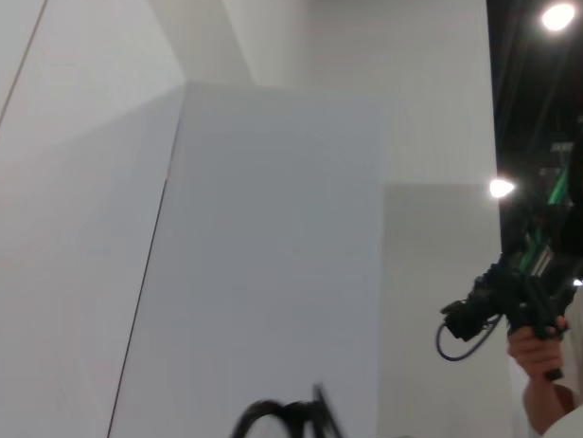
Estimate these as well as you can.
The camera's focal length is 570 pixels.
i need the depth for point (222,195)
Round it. 1.03 metres
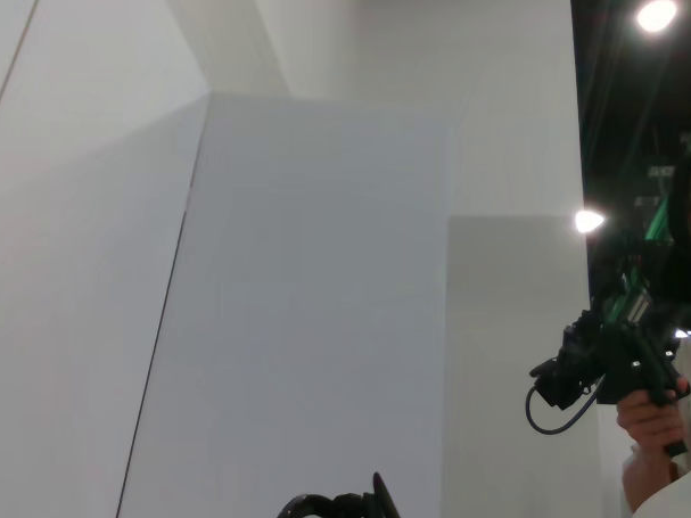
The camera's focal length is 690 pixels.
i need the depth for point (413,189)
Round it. 1.05 metres
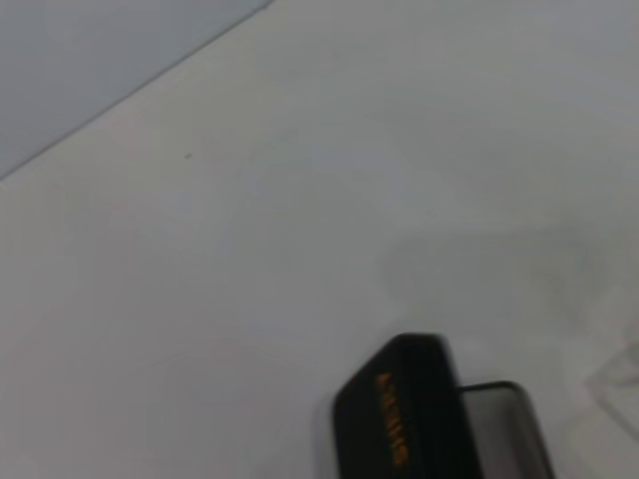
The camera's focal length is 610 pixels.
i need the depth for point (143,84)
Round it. 0.37 metres
